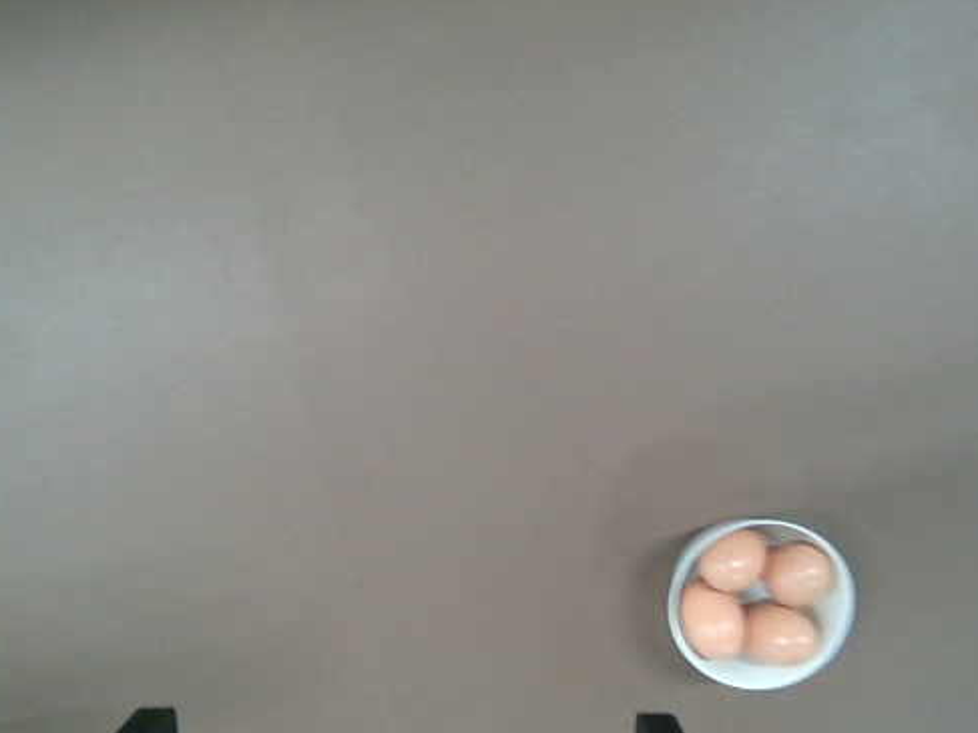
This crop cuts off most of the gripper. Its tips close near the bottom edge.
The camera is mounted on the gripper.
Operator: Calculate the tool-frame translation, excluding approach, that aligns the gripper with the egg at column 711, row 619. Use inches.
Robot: 6.9 inches to the right and 3.7 inches down.
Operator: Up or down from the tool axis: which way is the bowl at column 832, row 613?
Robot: Down.
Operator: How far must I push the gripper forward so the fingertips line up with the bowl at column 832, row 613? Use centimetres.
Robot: 34.3 centimetres.
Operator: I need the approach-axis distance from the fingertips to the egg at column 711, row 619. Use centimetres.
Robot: 33.7 centimetres.
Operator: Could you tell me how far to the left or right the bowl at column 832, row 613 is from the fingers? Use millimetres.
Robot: 260 millimetres to the right.
